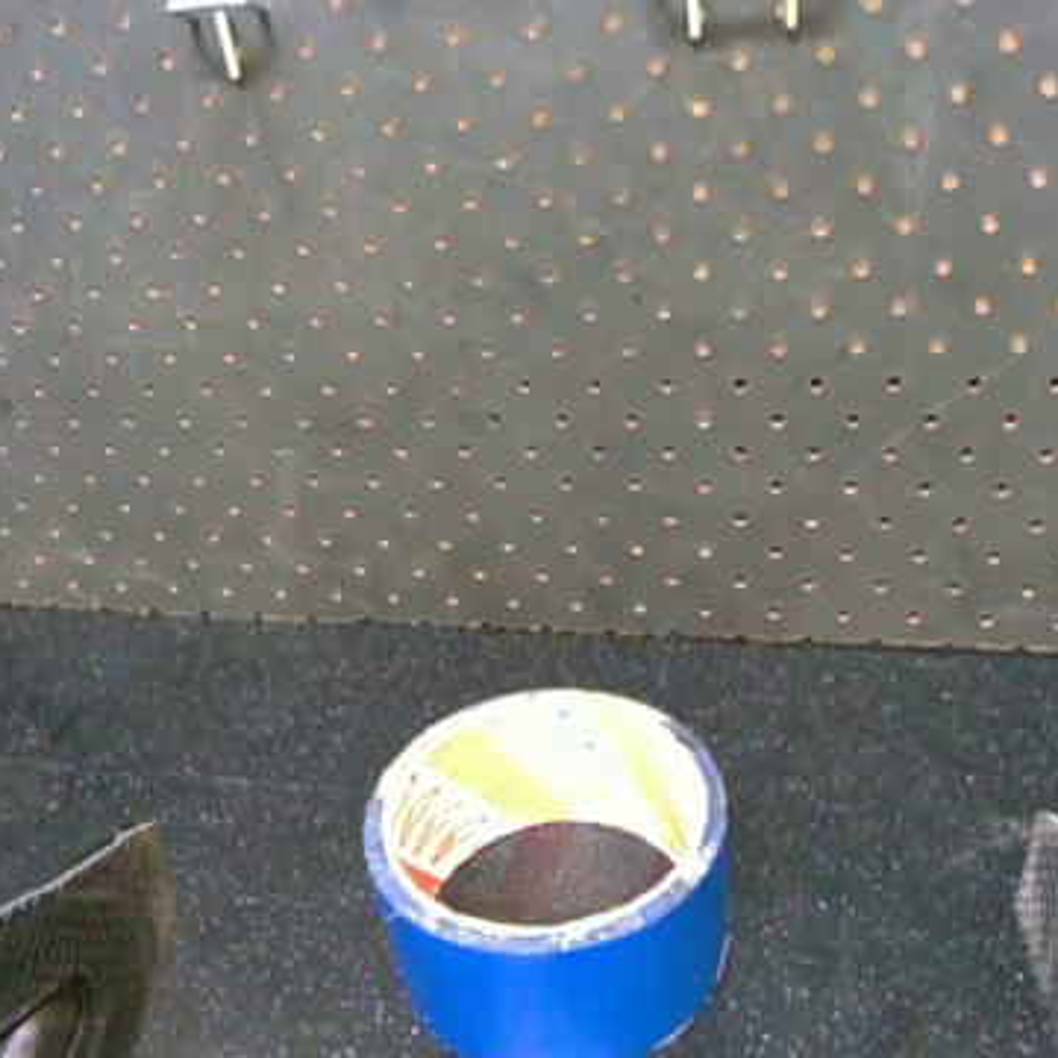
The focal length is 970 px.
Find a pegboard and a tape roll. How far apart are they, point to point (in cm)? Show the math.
Pegboard: at (956, 321), depth: about 31.0 cm
Tape roll: at (545, 974), depth: about 20.8 cm
Offset in the image plane: about 20.8 cm
Depth offset = 31.0 - 20.8 = 10.2 cm
Straight-line distance = sqrt(offset in the image plane^2 + depth offset^2) = sqrt(20.8^2 + 10.2^2) = 23.2 cm
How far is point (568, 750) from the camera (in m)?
0.279
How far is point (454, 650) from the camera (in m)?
0.386
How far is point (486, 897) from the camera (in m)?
0.281
